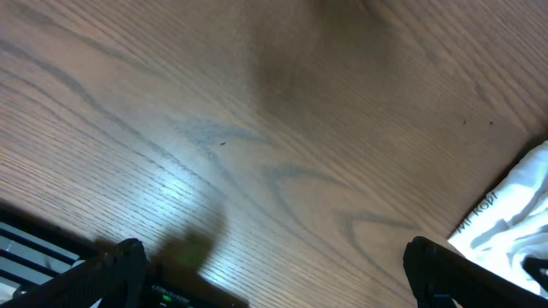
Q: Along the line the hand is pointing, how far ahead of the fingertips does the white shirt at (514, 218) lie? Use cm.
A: 21.4
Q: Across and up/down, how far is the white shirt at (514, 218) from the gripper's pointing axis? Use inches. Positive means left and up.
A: -12.2, -6.3
